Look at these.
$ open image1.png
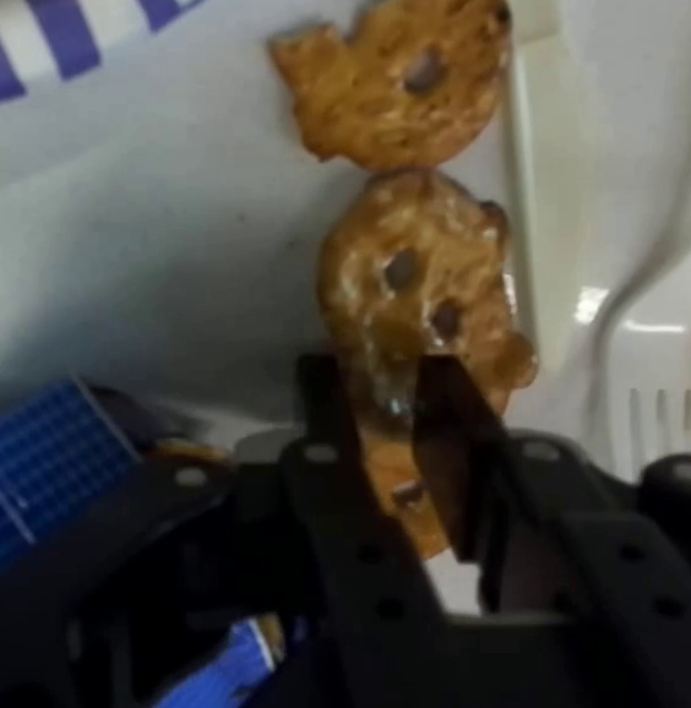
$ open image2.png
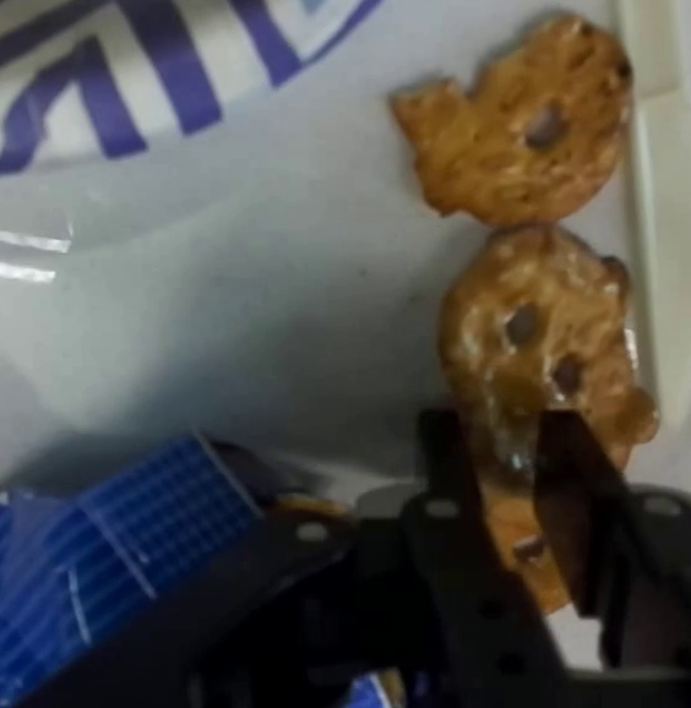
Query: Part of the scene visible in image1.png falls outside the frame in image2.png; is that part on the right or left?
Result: Right.
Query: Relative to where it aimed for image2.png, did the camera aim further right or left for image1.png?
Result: Right.
